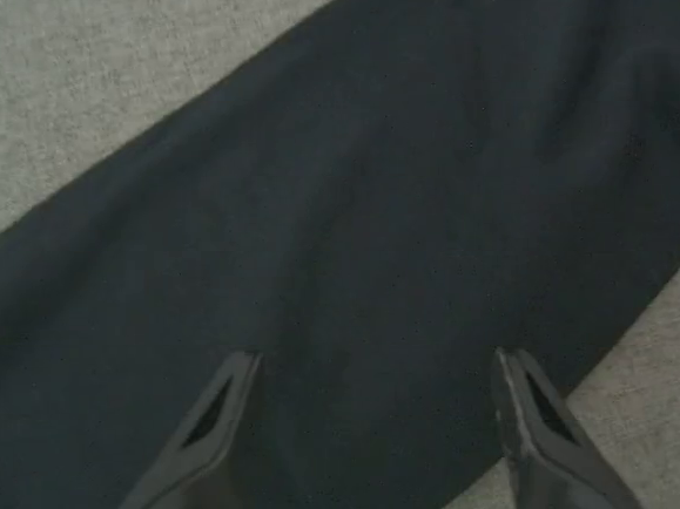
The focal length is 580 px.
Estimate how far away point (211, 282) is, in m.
0.14
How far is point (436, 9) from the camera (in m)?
0.17
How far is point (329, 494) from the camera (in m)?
0.14
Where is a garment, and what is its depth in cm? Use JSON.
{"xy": [639, 55], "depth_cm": 15.8}
